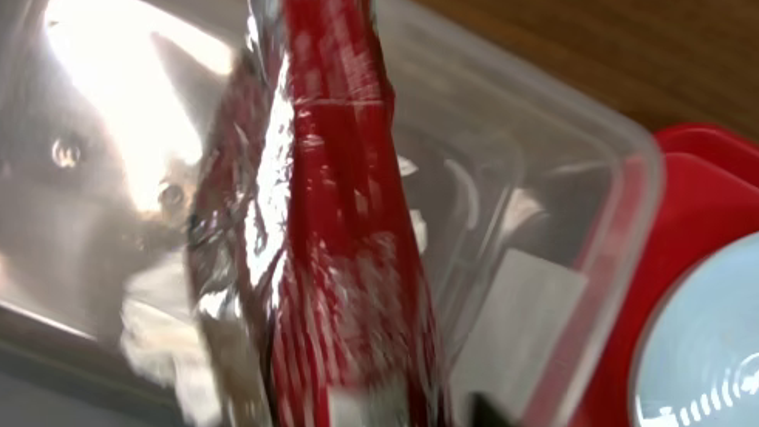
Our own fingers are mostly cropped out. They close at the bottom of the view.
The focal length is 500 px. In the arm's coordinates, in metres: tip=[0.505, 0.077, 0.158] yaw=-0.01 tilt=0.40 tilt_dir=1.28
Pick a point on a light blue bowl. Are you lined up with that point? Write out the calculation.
Light blue bowl: pixel (748, 378)
Spot straight below the gripper: (365, 418)
Error right in the image ~ 0.243 m
Error up in the image ~ -0.059 m (measured parallel to the ground, though from here the point appears above the landing spot)
Image right, in the arm's axes = (cos(yaw), sin(yaw)) = (cos(-0.01), sin(-0.01)) = (1.000, -0.010)
Image up, in the arm's axes = (-sin(yaw), cos(yaw)) = (0.010, 1.000)
Move = error right * image right + error up * image up = 0.243 * (1.000, -0.010) + (-0.059) * (0.010, 1.000) = (0.242, -0.061) m
Target = tip + move = (0.505, 0.077) + (0.242, -0.061) = (0.747, 0.016) m
Distance to move = sqrt(0.242**2 + (-0.061)**2) = 0.250 m
Lined up (within 0.02 m)? 0.250 >= 0.02, so no
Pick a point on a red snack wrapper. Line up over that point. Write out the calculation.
Red snack wrapper: pixel (313, 310)
Spot straight below the gripper: (365, 418)
Error right in the image ~ -0.010 m
Error up in the image ~ 0.025 m
Image right, in the arm's axes = (cos(yaw), sin(yaw)) = (cos(-0.01), sin(-0.01)) = (1.000, -0.010)
Image up, in the arm's axes = (-sin(yaw), cos(yaw)) = (0.010, 1.000)
Move = error right * image right + error up * image up = -0.010 * (1.000, -0.010) + 0.025 * (0.010, 1.000) = (-0.010, 0.025) m
Target = tip + move = (0.505, 0.077) + (-0.010, 0.025) = (0.495, 0.102) m
Distance to move = sqrt((-0.010)**2 + 0.025**2) = 0.027 m
Lined up before moving (within 0.02 m)? 0.027 >= 0.02, so no
